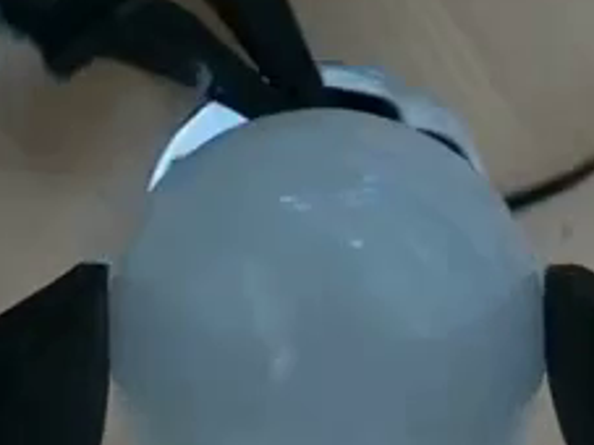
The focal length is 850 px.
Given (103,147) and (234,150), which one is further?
(103,147)

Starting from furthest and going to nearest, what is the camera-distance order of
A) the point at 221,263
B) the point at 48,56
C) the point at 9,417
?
the point at 48,56
the point at 221,263
the point at 9,417

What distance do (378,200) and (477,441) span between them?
31 mm

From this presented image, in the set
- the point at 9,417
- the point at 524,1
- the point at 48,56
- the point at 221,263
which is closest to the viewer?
the point at 9,417

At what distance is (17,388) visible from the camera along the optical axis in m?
0.073

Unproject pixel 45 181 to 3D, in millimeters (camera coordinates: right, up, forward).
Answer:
(-75, 12, 248)

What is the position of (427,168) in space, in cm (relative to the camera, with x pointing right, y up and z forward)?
(1.6, 0.7, 10.6)

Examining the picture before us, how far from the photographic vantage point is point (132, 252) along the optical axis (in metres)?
0.107

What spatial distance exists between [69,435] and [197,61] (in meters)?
0.116

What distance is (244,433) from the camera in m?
0.101

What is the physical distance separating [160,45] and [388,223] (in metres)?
0.098

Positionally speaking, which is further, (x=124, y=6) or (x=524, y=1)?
(x=524, y=1)

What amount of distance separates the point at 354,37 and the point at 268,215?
15.0 centimetres

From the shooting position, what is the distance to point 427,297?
100 mm

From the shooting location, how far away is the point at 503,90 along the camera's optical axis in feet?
0.786

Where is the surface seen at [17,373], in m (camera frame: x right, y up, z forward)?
(-0.024, -0.013, 0.074)

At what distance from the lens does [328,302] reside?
99 millimetres

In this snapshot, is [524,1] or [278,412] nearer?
[278,412]

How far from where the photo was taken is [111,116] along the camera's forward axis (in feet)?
0.804

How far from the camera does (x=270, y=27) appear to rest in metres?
0.189

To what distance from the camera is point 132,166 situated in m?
0.246
